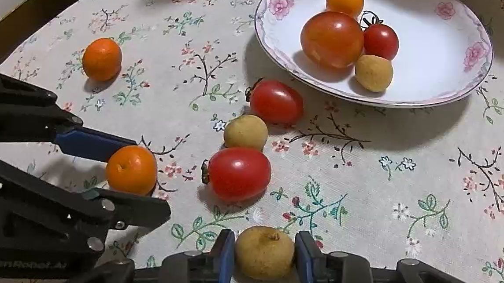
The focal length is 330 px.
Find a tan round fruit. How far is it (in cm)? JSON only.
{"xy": [264, 253], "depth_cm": 13.0}
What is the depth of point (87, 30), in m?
0.30
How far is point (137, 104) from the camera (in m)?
0.23
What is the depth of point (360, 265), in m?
0.09
